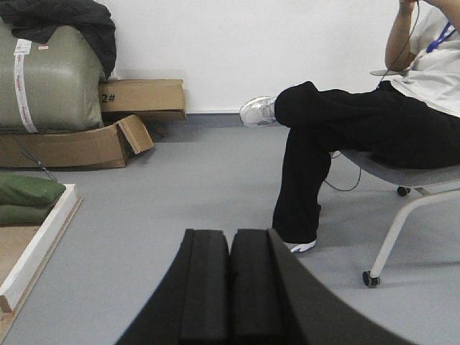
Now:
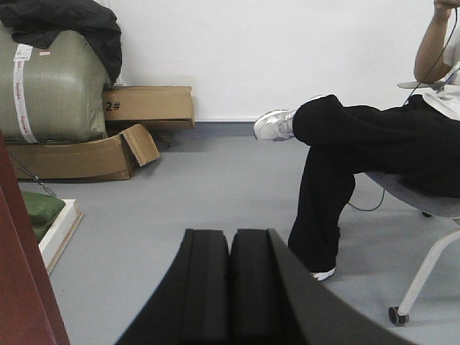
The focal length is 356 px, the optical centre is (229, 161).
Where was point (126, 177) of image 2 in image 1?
[122, 165]
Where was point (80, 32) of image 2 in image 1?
[76, 28]
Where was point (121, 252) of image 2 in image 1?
[120, 231]
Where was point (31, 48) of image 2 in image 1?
[30, 43]
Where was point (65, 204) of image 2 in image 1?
[65, 188]
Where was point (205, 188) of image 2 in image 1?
[197, 174]
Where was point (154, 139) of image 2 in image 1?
[148, 130]
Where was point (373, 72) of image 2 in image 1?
[354, 64]
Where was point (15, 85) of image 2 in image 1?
[16, 78]
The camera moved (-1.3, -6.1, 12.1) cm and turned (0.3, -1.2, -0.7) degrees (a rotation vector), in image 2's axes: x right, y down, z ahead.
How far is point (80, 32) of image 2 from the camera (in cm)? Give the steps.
In image 1: (76, 28)
Lens distortion: small
With the camera's turn undone = (76, 28) rotated by (-0.3, 1.2, 0.7) degrees = (87, 29)
Shift in x = 87 - 80 = 7 px, too small to triangulate
Depth by eye ≈ 183.8 cm
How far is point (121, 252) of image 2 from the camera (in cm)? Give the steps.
In image 1: (120, 231)
Lens distortion: small
With the camera's turn undone = (120, 231) rotated by (-0.3, 1.2, 0.7) degrees = (127, 231)
Shift in y = 231 - 252 = -21 px
Pixels from centre = 231 - 161 = 70 px
Depth = (focal length · move down - pixels from centre · move ahead) / shift = (356 · (-6.1) - 70 · 12.1) / (-21) = (-2171.6 - 847) / (-21) = -3018.6 / (-21) = 143.7 cm
